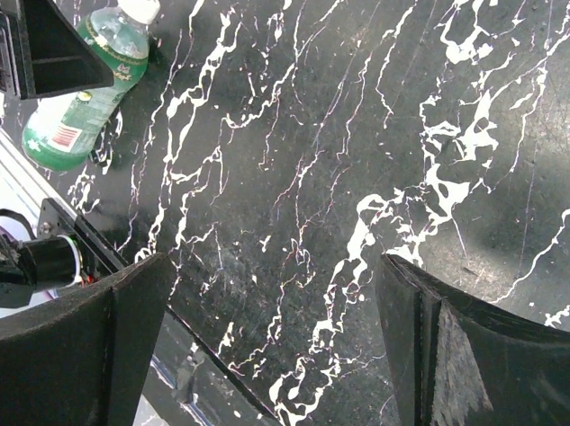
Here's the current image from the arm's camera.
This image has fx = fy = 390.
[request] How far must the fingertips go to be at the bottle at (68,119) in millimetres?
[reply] 327 mm
